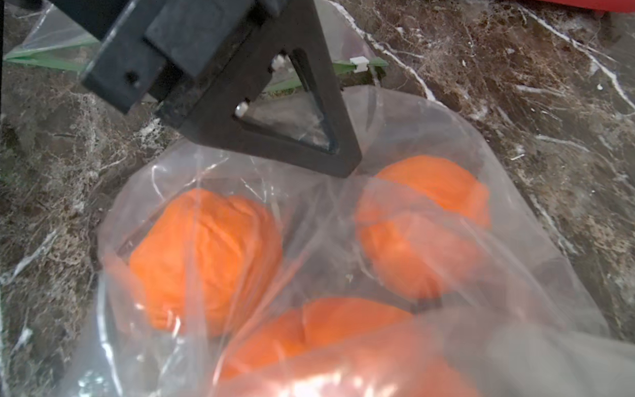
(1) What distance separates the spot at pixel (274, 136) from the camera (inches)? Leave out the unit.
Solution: 6
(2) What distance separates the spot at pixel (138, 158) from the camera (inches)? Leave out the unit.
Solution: 11
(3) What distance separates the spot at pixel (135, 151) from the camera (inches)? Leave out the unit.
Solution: 11
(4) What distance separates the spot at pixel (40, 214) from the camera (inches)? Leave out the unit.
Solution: 10
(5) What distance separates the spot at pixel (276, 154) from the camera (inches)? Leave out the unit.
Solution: 6
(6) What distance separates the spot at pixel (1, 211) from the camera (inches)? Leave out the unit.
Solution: 10
